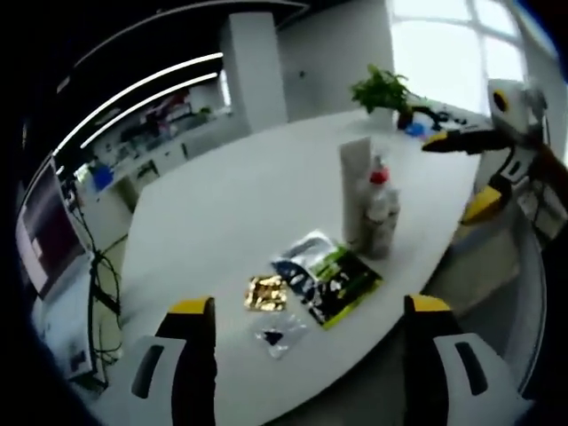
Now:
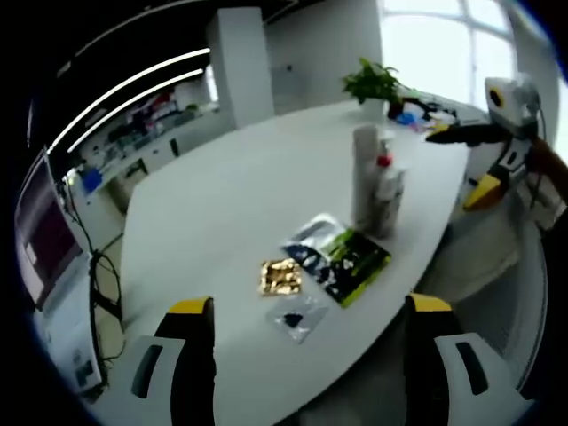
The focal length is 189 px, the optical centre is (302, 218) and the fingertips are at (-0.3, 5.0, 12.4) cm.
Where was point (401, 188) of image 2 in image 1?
[397, 207]
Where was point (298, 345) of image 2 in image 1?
[278, 361]
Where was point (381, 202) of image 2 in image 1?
[373, 222]
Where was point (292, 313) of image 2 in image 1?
[272, 331]
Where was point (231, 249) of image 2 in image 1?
[225, 261]
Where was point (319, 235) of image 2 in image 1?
[309, 253]
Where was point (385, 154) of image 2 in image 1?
[380, 170]
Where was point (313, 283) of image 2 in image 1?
[298, 302]
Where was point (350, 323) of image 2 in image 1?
[330, 346]
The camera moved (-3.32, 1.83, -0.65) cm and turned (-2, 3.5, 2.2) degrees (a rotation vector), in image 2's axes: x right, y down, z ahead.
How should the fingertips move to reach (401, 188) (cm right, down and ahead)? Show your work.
In image 1: (397, 207)
Lens distortion: too large to triangulate
Depth ≈ 26.2 cm
Right of the camera ≈ 15.3 cm
Down from the camera ≈ -4.6 cm
Offset = (right, down, depth) - fingertips = (15.3, -4.6, 26.2) - (-0.3, 5.0, 12.4) = (15.6, -9.6, 13.8) cm
If I closed now, would that point be between the fingertips? no
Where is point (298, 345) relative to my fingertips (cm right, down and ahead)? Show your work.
In image 1: (278, 361)
Lens distortion: too large to triangulate
Depth ≈ 19.8 cm
Right of the camera ≈ -0.5 cm
Down from the camera ≈ 15.9 cm
Offset = (right, down, depth) - fingertips = (-0.5, 15.9, 19.8) - (-0.3, 5.0, 12.4) = (-0.2, 10.9, 7.4) cm
If I closed now, would that point be between the fingertips? no
